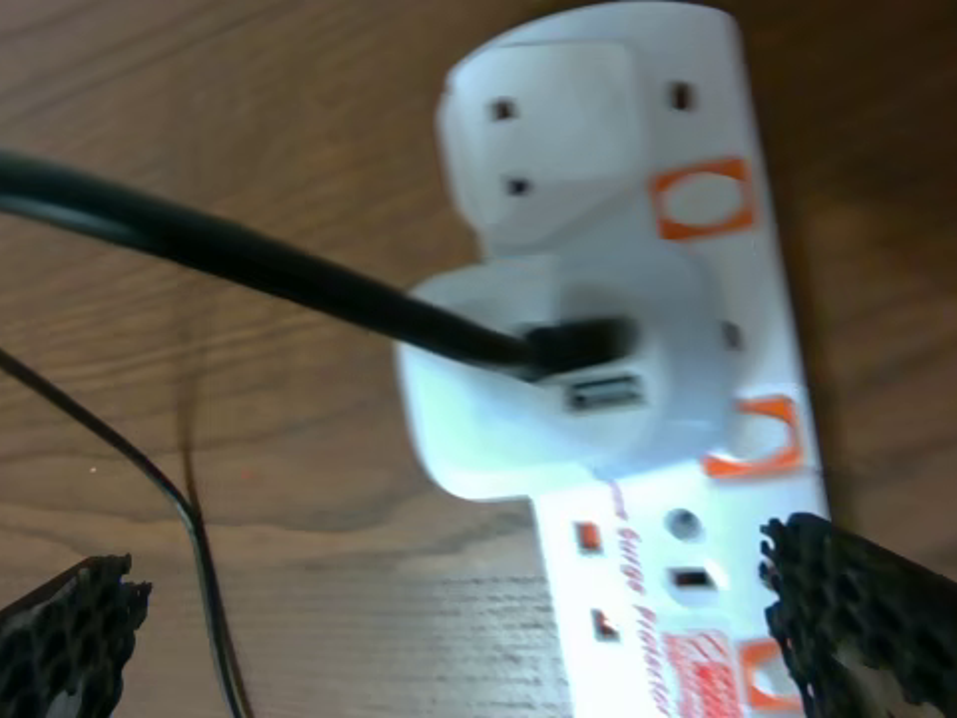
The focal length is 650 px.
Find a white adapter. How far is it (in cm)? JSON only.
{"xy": [656, 449], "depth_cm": 12.3}
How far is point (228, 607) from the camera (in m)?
0.251
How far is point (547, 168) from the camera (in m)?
0.155
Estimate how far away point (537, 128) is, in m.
0.156
